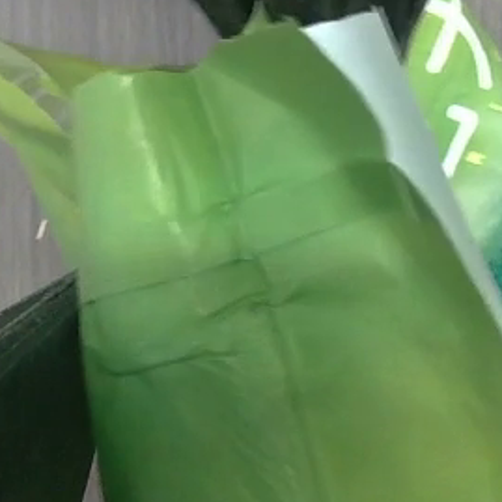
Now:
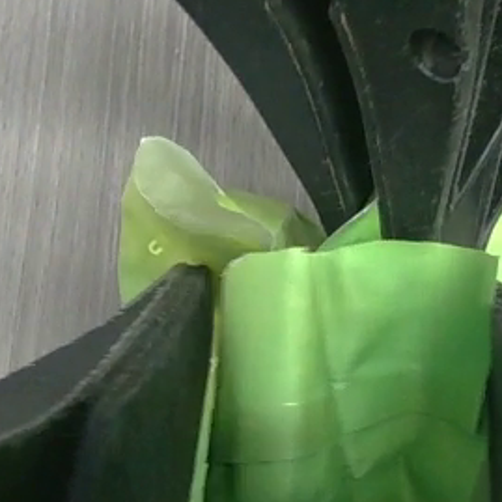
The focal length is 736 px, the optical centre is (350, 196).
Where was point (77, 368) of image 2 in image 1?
on the gripper
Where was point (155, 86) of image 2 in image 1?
out of view
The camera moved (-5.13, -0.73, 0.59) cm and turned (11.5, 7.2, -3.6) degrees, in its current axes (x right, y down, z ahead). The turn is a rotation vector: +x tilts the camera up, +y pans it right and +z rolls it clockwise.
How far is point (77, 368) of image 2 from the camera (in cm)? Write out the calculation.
In image 1: it moves with the camera, so can't triangulate
Depth by eye ≈ 8.9 cm
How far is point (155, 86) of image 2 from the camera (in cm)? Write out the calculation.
In image 1: out of view, so can't triangulate
Depth by eye ≈ 34.3 cm
